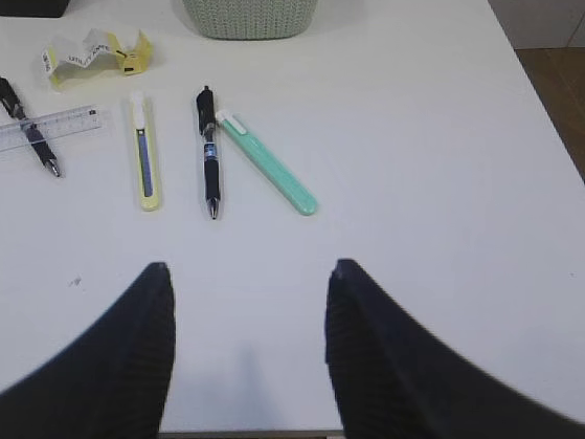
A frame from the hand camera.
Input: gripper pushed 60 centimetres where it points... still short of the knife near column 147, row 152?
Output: no
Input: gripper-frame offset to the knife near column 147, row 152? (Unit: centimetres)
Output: left by 8, down by 9, forward by 30
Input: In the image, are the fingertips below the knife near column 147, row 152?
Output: yes
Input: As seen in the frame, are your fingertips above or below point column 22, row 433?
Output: above
